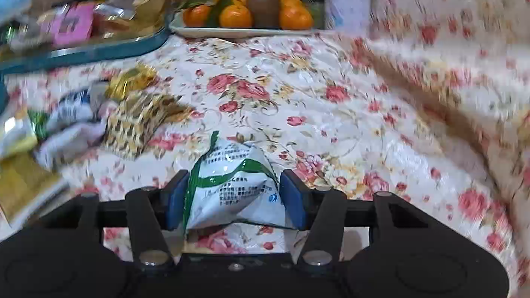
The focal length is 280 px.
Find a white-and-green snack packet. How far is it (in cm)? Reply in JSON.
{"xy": [233, 185], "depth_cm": 12.0}
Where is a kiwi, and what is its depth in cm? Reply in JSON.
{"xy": [262, 1], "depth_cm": 34.4}
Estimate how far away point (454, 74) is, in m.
0.164
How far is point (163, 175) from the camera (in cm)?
17.2
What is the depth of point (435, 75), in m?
0.181
